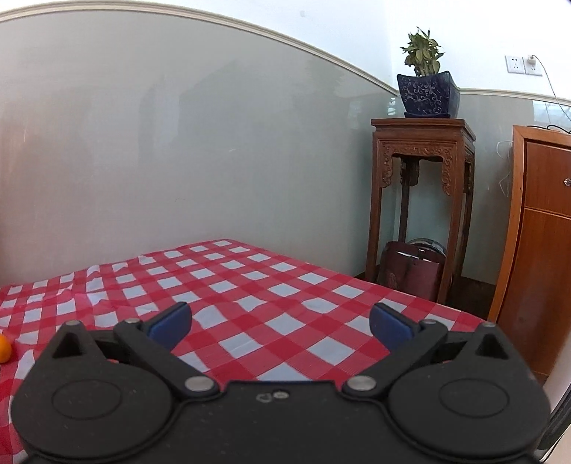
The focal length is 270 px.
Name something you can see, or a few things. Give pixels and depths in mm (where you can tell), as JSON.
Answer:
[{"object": "carved plant stand", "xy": [454, 212], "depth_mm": 681}, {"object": "wooden cabinet", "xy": [547, 229]}, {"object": "potted plant", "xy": [427, 89], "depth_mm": 697}, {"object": "bag", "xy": [412, 270], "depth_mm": 789}]

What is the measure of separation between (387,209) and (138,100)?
0.959m

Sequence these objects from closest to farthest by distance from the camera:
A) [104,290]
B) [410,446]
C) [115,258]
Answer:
[410,446]
[104,290]
[115,258]

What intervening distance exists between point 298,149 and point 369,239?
38.1 centimetres

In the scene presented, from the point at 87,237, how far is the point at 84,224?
0.025 meters

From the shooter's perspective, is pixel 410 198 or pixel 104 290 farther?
pixel 410 198

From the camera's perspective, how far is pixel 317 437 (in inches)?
1.59

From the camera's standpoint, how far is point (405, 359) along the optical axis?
6.4cm

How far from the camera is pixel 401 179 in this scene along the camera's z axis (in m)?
0.992

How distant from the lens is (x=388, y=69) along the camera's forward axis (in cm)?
104.8

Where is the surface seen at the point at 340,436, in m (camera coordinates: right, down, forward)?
(0.011, 0.038, 0.040)

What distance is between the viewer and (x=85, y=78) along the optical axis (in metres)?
0.351

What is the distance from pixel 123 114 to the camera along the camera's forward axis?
0.423 m

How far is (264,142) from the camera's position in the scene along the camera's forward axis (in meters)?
0.659

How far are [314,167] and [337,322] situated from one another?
0.594 metres

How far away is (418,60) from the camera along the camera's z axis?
0.729m

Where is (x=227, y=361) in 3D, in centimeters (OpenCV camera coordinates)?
(-4.9, 11.0, 21.3)

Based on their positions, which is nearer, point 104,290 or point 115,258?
point 104,290
